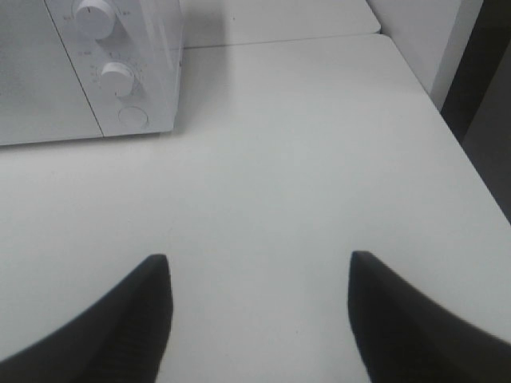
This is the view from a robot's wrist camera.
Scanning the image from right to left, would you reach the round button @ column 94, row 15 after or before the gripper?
after

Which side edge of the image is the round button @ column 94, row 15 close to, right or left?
left

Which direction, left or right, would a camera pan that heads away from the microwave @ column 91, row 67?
right

